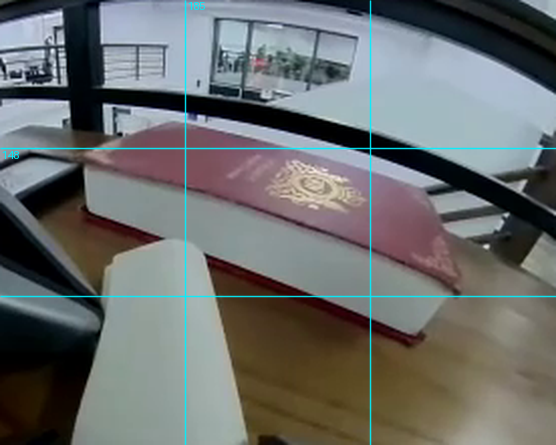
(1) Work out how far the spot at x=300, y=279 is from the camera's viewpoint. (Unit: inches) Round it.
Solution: 8
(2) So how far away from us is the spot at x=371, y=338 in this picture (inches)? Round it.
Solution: 8
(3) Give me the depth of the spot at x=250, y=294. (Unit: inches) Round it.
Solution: 8
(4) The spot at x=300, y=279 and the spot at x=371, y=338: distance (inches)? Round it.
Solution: 2
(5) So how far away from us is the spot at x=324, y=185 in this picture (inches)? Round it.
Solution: 10
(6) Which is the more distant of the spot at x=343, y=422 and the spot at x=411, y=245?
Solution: spot at x=411, y=245
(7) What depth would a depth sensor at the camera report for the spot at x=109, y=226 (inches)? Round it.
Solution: 9
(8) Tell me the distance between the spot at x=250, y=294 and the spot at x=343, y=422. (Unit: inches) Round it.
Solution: 4
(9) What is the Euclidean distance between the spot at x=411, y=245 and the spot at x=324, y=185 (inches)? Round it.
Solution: 3
